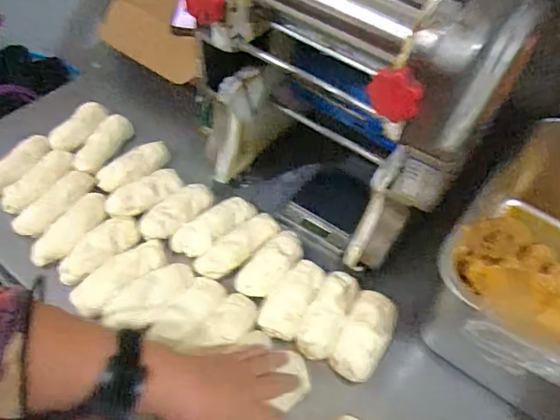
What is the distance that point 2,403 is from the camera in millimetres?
385

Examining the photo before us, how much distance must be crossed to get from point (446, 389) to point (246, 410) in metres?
0.262

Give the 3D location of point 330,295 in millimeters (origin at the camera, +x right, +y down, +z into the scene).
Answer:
(60, 101, 609)

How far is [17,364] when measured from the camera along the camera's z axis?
0.376 metres

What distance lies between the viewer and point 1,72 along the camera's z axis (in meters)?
1.096

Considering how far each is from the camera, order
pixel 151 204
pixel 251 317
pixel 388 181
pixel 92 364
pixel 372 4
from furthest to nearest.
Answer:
1. pixel 151 204
2. pixel 251 317
3. pixel 388 181
4. pixel 372 4
5. pixel 92 364

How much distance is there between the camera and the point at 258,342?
0.566m

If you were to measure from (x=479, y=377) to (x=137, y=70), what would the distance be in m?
0.677

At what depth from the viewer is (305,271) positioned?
641mm

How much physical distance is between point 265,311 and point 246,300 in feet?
0.089

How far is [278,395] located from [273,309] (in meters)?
0.108

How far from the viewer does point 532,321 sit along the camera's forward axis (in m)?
0.498

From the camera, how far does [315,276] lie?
0.639 m

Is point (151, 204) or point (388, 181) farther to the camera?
point (151, 204)

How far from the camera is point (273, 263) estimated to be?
0.635 meters

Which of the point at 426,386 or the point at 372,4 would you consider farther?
the point at 426,386

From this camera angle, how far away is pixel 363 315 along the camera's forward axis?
0.602 m

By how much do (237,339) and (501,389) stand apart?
0.301 metres

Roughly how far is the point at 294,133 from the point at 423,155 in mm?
308

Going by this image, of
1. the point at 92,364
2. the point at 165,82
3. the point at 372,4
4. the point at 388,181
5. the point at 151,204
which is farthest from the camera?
the point at 165,82

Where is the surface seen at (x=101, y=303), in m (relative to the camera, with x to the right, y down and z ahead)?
(-0.205, 0.107, 0.581)

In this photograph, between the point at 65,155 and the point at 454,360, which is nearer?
the point at 454,360

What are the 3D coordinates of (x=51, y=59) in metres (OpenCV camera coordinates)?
(-0.555, -0.364, 1.222)
